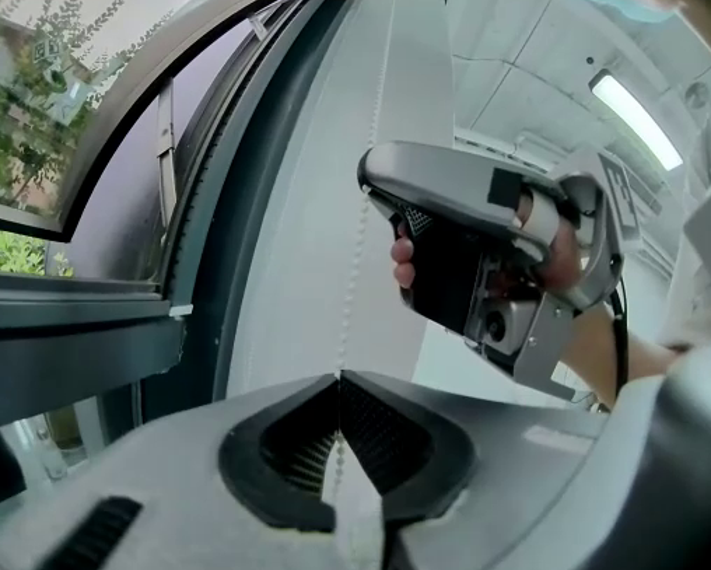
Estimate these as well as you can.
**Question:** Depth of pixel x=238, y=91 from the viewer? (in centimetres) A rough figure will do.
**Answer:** 17 centimetres.

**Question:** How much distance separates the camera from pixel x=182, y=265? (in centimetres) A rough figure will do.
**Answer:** 17 centimetres.

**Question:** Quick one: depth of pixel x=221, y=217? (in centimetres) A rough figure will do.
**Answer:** 21 centimetres.

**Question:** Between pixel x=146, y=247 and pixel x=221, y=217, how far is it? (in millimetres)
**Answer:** 142 millimetres.

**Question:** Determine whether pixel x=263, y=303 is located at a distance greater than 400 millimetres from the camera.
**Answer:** No.

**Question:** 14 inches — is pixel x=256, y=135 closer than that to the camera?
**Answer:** Yes.

